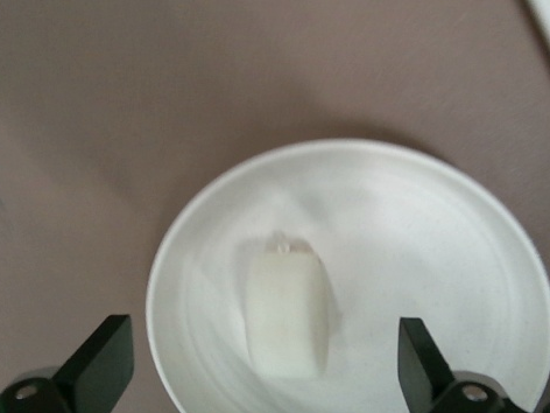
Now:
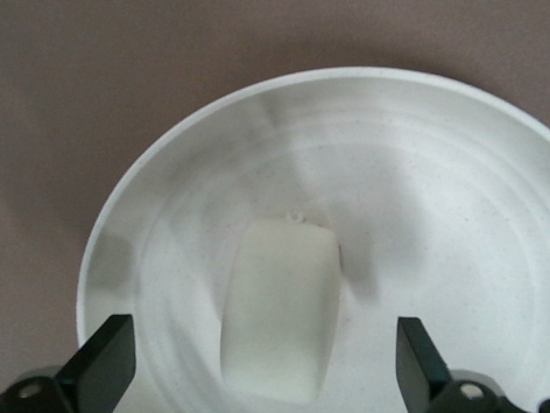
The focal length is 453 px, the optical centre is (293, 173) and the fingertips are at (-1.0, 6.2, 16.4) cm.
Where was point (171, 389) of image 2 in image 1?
[216, 373]
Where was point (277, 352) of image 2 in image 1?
[284, 344]
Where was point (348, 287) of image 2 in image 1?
[335, 290]
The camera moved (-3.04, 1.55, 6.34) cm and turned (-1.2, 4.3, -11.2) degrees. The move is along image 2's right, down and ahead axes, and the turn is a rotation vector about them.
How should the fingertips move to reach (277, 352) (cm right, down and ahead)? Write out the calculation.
Match in image 1: (284, 344)
Lens distortion: small
Corrected for the turn = (284, 344) rotated by (1.2, -4.3, 11.2) degrees = (218, 326)
Parallax in x = 218 - 277 = -59 px
Pixels from centre = 218 - 293 = -75 px
Depth = (focal length * move right - pixels from centre * move ahead) / parallax = (453 * (-3.04) - (-75) * 6.34) / (-59) = (-1377.12 - (-475.5)) / (-59) = -901.62 / (-59) = 15.3 cm
Right of the camera = (x - centre x) * depth / focal length = (277 - 293) * 15.3 / 453 = -0.5 cm
Down from the camera = (y - centre y) * depth / focal length = (352 - 173) * 15.3 / 453 = 6.0 cm
From the fingertips = (right, down, depth) - fingertips = (-0.5, 6.0, 15.3) - (-1.0, 6.2, 16.4) = (0.5, -0.2, -1.1) cm
If I closed now, would that point be between the fingertips? yes
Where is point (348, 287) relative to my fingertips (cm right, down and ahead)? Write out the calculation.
Match in image 1: (335, 290)
Lens distortion: small
Corrected for the turn = (335, 290) rotated by (1.2, -4.3, 11.2) degrees = (279, 282)
Parallax in x = 279 - 348 = -69 px
Pixels from centre = 279 - 293 = -14 px
Depth = (focal length * move right - pixels from centre * move ahead) / parallax = (453 * (-3.04) - (-14) * 6.34) / (-69) = (-1377.12 - (-88.76)) / (-69) = -1288.36 / (-69) = 18.7 cm
Right of the camera = (x - centre x) * depth / focal length = (348 - 293) * 18.7 / 453 = 2.3 cm
Down from the camera = (y - centre y) * depth / focal length = (287 - 173) * 18.7 / 453 = 4.7 cm
From the fingertips = (right, down, depth) - fingertips = (2.3, 4.7, 18.7) - (-1.0, 6.2, 16.4) = (3.3, -1.5, 2.3) cm
If I closed now, would that point be between the fingertips? no
